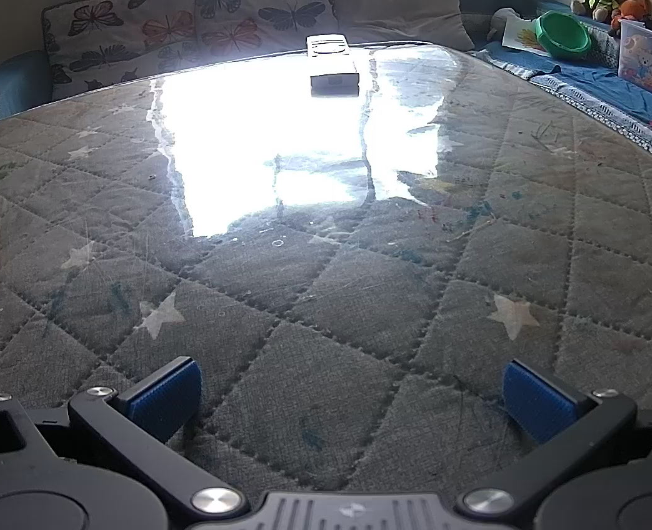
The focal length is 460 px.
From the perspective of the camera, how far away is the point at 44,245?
235 mm

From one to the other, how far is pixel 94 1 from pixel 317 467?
1.835 meters

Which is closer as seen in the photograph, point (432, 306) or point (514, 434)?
point (514, 434)

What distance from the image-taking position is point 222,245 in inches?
9.08

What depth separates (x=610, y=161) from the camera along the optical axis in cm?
29.9

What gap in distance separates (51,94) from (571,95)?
179.9 cm

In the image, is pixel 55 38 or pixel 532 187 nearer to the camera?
pixel 532 187

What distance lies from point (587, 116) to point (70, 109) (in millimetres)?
515

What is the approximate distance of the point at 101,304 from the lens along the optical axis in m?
0.198

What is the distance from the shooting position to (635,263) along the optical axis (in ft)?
0.684

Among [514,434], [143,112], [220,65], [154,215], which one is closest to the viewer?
[514,434]

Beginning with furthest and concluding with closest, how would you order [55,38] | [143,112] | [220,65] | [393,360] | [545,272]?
[55,38] > [220,65] > [143,112] > [545,272] > [393,360]

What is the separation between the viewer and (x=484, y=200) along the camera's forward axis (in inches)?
10.10

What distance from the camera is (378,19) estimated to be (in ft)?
5.540

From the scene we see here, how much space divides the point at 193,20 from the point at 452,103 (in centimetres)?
147.0

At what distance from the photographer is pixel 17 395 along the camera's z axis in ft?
0.513

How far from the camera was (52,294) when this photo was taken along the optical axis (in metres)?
0.203

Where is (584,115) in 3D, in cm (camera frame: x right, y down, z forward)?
(23.8, -13.8, 37.0)

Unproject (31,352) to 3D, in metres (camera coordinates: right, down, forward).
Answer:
(-0.131, 0.039, 0.175)

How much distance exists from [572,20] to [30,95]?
2.143m

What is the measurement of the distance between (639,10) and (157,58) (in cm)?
200.8

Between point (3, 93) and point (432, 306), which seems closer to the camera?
point (432, 306)

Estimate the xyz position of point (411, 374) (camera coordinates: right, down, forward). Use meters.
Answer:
(0.031, 0.040, 0.167)
